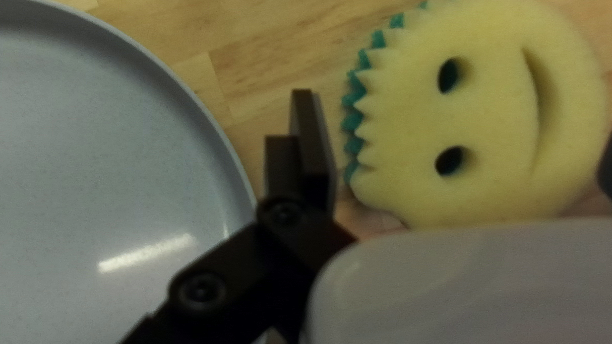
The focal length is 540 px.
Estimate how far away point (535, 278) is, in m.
0.07
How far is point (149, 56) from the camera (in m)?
0.22
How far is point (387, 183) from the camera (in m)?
0.21
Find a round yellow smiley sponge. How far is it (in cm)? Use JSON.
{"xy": [477, 122], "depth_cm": 20.6}
